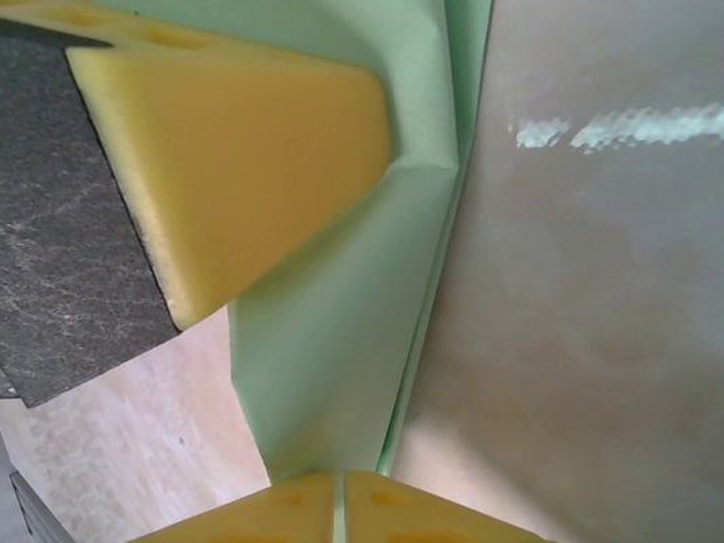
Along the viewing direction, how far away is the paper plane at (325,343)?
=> Roughly 8.6 cm.
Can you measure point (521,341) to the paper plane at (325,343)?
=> Roughly 3.1 cm.
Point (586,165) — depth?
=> Roughly 7.1 cm.
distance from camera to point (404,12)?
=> Roughly 7.2 cm.
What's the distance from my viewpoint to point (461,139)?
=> Roughly 8.1 cm.
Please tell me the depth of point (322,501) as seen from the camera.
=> Roughly 7.6 cm.
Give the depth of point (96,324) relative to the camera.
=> Roughly 6.1 cm.
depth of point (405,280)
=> Roughly 8.5 cm.
